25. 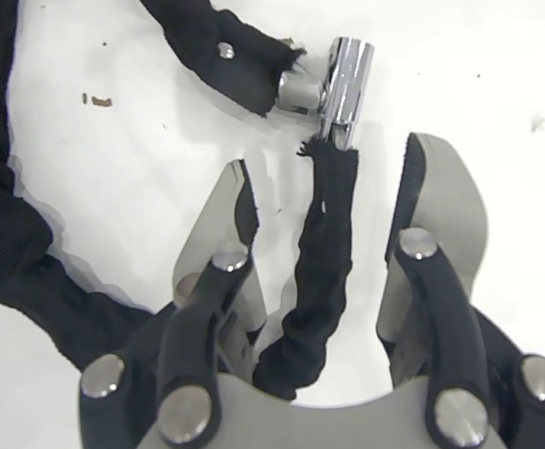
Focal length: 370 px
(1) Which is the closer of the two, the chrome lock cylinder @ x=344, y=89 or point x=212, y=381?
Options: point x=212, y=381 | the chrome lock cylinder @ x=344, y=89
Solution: point x=212, y=381
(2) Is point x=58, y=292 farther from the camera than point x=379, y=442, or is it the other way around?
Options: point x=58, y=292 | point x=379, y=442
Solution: point x=58, y=292
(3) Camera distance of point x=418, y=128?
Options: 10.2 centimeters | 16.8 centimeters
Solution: 16.8 centimeters
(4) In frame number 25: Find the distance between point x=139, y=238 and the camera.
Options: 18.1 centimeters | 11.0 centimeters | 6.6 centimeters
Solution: 18.1 centimeters
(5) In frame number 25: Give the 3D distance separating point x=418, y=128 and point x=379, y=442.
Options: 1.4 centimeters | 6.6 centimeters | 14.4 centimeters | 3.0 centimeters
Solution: 14.4 centimeters
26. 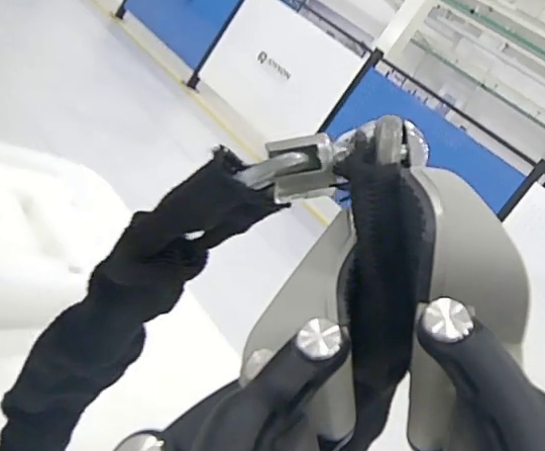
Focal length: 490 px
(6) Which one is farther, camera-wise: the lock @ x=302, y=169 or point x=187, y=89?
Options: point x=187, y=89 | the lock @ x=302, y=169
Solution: point x=187, y=89
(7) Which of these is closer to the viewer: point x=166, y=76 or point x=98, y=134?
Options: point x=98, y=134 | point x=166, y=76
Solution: point x=98, y=134
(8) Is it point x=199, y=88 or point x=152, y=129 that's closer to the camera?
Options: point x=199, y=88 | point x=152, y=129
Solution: point x=152, y=129
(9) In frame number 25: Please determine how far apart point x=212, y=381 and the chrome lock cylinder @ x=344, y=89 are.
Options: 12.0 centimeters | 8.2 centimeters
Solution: 12.0 centimeters
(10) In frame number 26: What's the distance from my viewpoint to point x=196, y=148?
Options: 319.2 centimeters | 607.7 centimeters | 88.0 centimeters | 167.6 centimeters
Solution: 319.2 centimeters
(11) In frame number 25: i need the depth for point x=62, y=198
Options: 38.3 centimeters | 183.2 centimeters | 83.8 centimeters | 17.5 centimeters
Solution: 17.5 centimeters
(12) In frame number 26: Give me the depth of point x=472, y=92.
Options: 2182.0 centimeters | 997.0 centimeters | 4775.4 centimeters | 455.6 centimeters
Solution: 455.6 centimeters
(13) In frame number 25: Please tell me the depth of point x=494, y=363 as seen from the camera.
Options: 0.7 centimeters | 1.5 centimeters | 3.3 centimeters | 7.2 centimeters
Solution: 7.2 centimeters
